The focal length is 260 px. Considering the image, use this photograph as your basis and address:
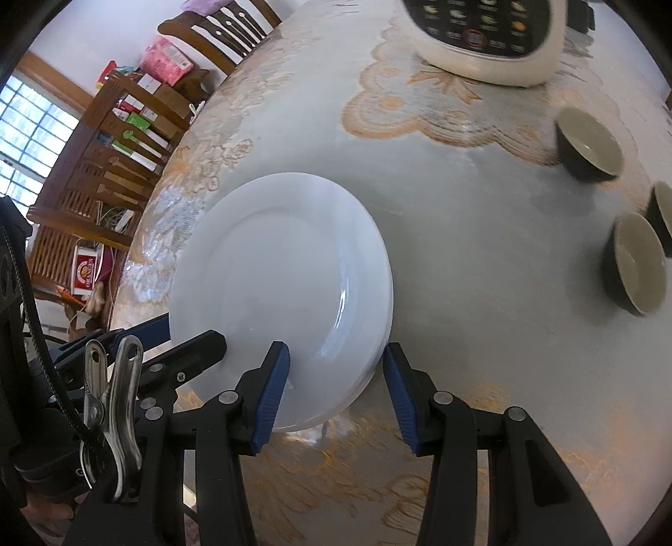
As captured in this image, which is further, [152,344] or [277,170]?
[277,170]

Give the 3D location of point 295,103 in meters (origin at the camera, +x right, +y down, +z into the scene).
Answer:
(-0.042, -0.177, 0.209)

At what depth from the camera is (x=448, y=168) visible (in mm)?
143

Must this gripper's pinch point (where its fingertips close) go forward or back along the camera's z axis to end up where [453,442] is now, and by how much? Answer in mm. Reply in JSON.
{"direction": "back", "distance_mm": 74}

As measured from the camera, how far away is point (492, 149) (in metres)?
0.136

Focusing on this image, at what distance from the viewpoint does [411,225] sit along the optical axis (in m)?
0.143

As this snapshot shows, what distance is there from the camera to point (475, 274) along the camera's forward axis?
0.125 metres

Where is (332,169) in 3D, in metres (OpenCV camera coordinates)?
(-0.004, -0.080, 0.171)

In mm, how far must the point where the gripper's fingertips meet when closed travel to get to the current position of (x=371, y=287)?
40

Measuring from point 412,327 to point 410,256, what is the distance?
0.039 m

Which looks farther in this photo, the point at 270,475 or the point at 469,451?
the point at 270,475

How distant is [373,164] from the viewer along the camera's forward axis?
16.1 centimetres

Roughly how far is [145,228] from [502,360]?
366 mm

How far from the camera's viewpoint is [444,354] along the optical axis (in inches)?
4.78

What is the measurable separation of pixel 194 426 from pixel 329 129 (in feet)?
0.689

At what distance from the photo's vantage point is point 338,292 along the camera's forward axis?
0.124 metres

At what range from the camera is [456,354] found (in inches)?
4.70

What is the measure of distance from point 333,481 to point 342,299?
4.39 inches

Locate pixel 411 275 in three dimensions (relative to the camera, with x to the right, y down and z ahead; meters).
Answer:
(0.041, -0.003, 0.137)

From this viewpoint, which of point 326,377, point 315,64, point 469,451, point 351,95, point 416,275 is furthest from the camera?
point 315,64

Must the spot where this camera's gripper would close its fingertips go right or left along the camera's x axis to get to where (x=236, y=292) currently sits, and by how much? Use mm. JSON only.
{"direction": "left", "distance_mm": 62}

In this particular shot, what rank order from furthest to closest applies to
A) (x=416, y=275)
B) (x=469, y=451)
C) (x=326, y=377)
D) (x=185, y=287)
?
(x=185, y=287)
(x=416, y=275)
(x=326, y=377)
(x=469, y=451)

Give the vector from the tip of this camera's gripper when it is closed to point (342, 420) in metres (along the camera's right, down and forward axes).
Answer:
(0.002, 0.041, 0.000)

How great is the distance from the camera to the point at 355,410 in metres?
0.129

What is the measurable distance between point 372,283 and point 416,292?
34mm

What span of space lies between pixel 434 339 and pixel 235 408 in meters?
0.100

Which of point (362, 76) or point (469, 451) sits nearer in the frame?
point (469, 451)
